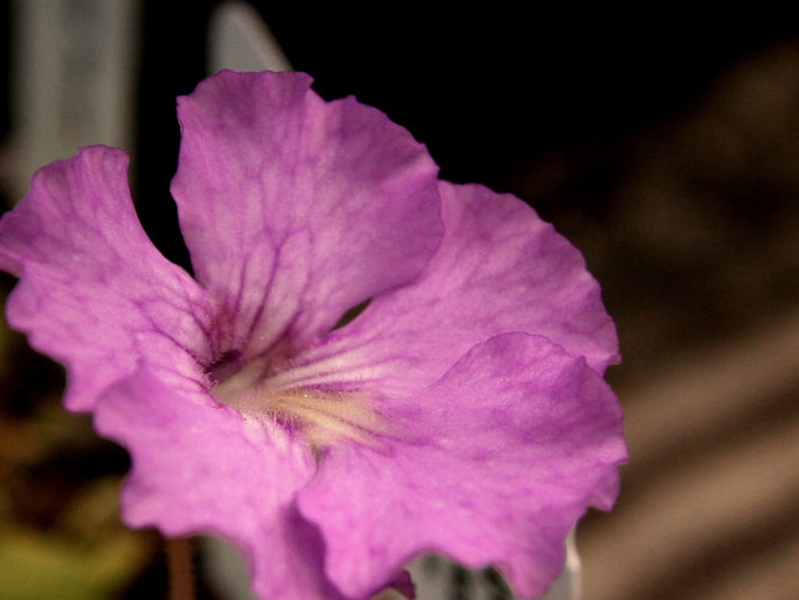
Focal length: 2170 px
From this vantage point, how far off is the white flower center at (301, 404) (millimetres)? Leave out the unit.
106

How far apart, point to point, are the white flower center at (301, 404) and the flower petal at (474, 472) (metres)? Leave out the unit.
0.01

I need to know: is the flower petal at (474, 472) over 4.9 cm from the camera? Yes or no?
Yes.

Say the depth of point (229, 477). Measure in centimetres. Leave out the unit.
10

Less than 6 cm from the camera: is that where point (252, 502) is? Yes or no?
No.

